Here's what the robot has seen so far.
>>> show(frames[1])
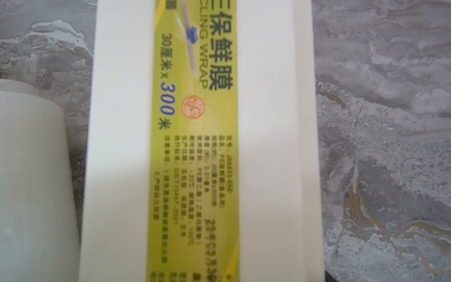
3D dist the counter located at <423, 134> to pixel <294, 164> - 144 mm.
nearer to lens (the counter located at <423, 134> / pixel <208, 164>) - Pixel <208, 164>.
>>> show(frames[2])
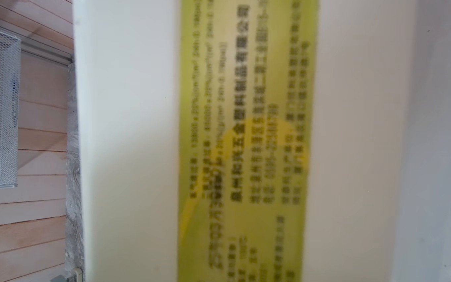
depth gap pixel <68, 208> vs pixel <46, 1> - 133 mm.
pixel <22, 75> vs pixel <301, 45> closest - Pixel <301, 45>.
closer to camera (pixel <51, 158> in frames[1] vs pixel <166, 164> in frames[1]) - Pixel <166, 164> in frames[1].
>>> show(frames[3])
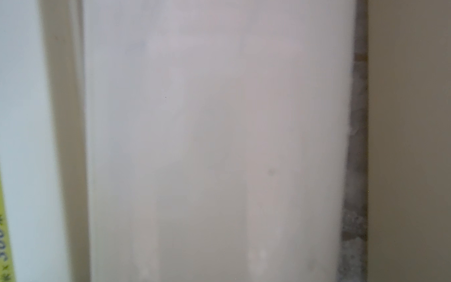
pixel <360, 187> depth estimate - 102 mm.
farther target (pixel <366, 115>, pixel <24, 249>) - Pixel <366, 115>.
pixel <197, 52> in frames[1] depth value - 79 mm.
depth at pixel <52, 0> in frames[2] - 474 mm.
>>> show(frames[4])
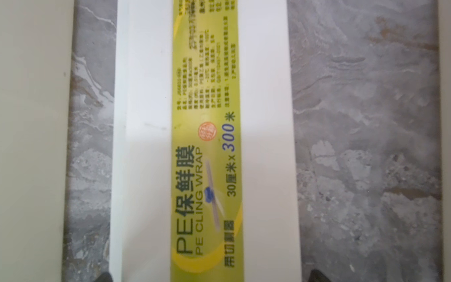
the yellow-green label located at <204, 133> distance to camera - 86 mm.
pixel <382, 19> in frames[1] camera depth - 177 mm.
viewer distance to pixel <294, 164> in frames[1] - 75 mm.
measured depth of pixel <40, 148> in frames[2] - 586 mm.
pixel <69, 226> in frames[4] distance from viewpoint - 127 mm.
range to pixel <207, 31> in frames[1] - 80 mm.
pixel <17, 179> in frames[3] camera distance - 68 mm.
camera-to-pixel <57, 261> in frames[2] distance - 602 mm.
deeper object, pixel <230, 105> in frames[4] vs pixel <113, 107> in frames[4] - Pixel <113, 107> in frames[4].
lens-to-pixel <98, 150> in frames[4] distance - 133 mm.
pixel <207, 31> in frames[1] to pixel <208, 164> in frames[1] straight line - 43 mm.
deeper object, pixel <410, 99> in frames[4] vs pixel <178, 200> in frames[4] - Pixel <410, 99> in frames[4].
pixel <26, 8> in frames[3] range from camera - 69 mm.
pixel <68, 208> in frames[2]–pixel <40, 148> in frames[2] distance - 175 mm.
